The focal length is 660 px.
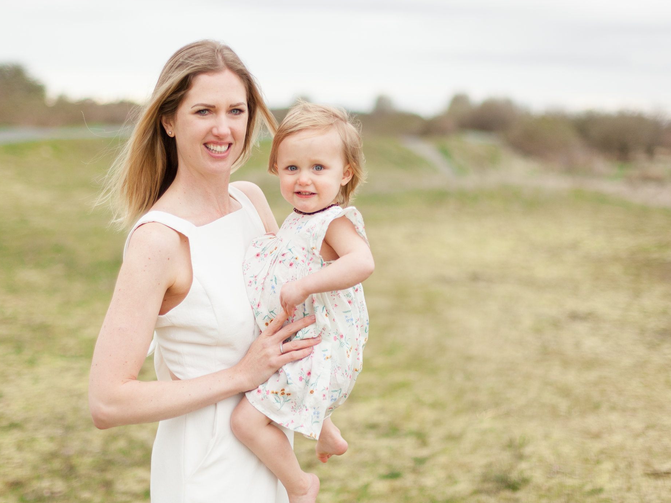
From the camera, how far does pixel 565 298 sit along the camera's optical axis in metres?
10.1

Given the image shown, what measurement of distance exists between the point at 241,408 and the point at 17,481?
11.6 feet

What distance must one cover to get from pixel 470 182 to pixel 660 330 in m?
10.0

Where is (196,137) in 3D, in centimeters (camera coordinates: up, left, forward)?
(38, 46, 217)

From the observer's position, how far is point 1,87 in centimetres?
2375

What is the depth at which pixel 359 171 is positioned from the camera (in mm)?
2622

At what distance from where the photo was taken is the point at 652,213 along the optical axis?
15053mm

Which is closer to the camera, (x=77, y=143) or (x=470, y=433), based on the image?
(x=470, y=433)

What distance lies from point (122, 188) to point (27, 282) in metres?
7.51

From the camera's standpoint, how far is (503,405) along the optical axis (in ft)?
21.5

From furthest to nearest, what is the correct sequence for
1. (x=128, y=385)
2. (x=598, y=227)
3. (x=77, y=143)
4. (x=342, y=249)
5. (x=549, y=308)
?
(x=77, y=143) → (x=598, y=227) → (x=549, y=308) → (x=342, y=249) → (x=128, y=385)

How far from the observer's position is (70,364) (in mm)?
6969

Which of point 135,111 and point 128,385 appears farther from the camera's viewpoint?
point 135,111

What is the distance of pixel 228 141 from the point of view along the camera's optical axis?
86.9 inches

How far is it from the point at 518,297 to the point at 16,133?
50.8 feet

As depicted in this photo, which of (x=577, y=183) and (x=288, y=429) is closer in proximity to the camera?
(x=288, y=429)

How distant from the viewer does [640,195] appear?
18.3 metres

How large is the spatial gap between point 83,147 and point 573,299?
13.5m

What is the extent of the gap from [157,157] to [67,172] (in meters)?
14.8

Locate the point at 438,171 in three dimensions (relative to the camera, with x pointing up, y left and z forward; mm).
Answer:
(3243, -4198, 27156)

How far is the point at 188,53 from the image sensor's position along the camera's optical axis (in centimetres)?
220

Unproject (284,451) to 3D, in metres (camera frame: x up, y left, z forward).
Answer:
(-0.67, 0.17, 2.23)

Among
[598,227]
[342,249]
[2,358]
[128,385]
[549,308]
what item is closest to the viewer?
[128,385]
